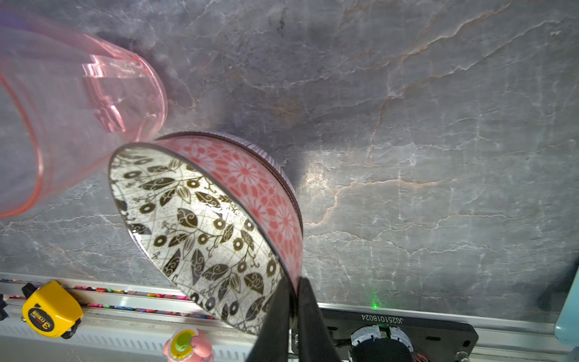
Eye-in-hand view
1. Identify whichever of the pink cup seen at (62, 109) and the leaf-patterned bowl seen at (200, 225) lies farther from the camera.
The leaf-patterned bowl.
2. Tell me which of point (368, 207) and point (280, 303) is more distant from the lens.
Point (368, 207).
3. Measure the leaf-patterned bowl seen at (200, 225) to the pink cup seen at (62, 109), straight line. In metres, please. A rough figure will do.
0.10 metres.
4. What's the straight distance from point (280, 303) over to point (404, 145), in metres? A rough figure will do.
0.13 metres.
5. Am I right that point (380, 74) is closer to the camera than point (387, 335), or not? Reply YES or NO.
YES.
